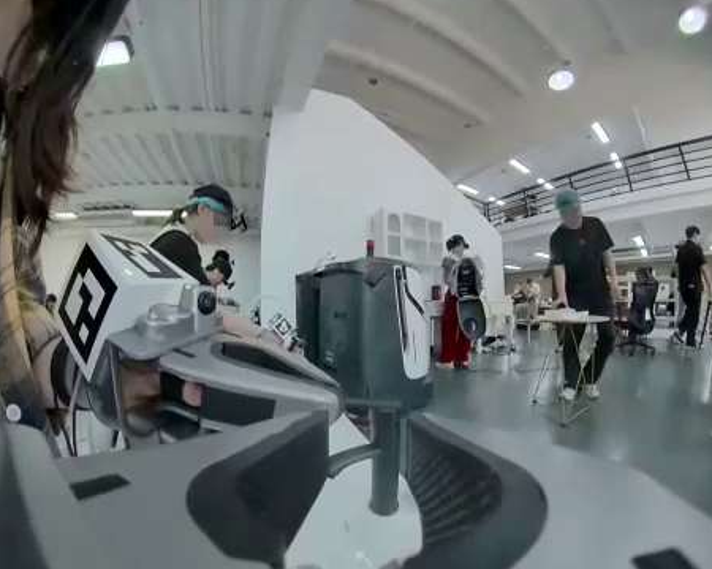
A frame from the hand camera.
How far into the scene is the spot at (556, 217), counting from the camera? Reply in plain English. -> From where the picture was taken, the spot at (556, 217) is about 4.03 meters away.
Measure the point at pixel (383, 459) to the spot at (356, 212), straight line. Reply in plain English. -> The real-world distance between the point at pixel (383, 459) and the spot at (356, 212) is approximately 2.52 meters.
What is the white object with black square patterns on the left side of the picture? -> It is a cube-shaped marker block printed with black-and-white fiducial patterns.
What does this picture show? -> A wide-angle view from a gripper shows several people standing and working in a large white indoor space with a grey floor, with grey and black equipment in the foreground.
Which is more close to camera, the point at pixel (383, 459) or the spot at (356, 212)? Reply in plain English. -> Out of the point at pixel (383, 459) and the spot at (356, 212), closest to the camera is the point at pixel (383, 459).
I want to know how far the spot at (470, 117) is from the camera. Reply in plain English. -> The picture puts the spot at (470, 117) at a depth of 4.98 meters.
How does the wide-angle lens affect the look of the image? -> It gives a fisheye look, with straight lines such as the ceiling beams appearing curved.
